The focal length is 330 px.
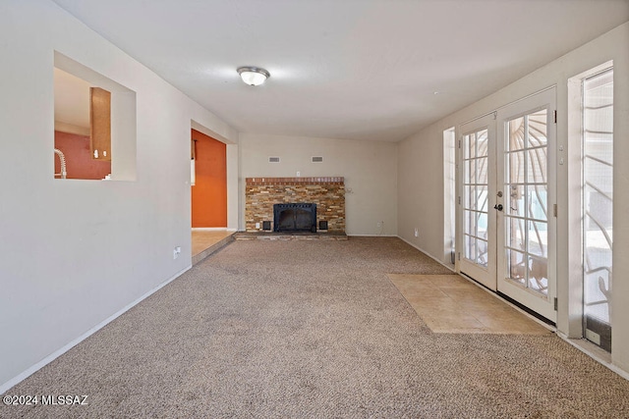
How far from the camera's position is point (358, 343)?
234cm

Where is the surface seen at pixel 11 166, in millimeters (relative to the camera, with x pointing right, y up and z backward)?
(-1703, 243, -1846)

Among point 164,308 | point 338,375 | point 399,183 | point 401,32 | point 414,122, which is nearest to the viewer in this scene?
point 338,375

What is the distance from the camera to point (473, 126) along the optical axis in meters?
3.89

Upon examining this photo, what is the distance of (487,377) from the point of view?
192cm

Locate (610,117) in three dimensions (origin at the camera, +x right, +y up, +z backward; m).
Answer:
(2.06, 0.64, -2.29)

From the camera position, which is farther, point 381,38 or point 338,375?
point 381,38

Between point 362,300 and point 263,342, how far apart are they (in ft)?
4.06

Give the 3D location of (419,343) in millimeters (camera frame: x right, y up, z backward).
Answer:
(744, -957, -2336)

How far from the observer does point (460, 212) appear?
4.25 meters

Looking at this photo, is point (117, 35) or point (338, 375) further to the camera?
point (117, 35)

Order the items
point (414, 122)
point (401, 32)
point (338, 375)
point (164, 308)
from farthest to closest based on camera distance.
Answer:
point (414, 122) → point (164, 308) → point (401, 32) → point (338, 375)

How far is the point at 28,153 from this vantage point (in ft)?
6.42

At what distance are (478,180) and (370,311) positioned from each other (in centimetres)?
208

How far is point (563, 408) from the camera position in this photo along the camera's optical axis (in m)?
1.64

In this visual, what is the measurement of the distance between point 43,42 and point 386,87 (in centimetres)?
290

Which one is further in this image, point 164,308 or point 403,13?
point 164,308

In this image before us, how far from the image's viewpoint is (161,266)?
366cm

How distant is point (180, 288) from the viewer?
143 inches

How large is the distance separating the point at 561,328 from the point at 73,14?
4.19m

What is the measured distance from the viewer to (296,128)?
6414 mm

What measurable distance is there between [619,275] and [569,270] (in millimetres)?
425

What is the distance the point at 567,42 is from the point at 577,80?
0.32 metres
